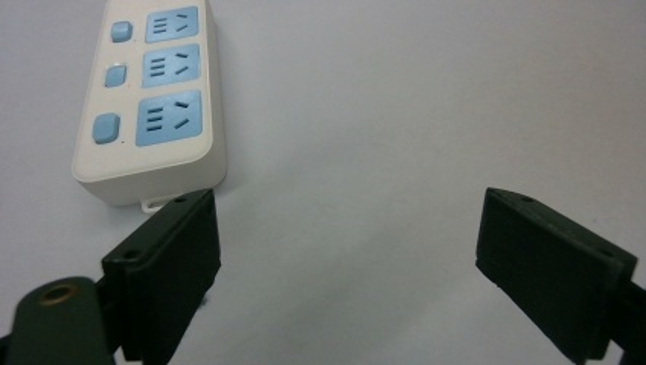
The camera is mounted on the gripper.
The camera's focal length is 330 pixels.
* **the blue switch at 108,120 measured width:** 13 millimetres
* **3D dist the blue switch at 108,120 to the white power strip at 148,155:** 34 millimetres
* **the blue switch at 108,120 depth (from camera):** 174 millimetres
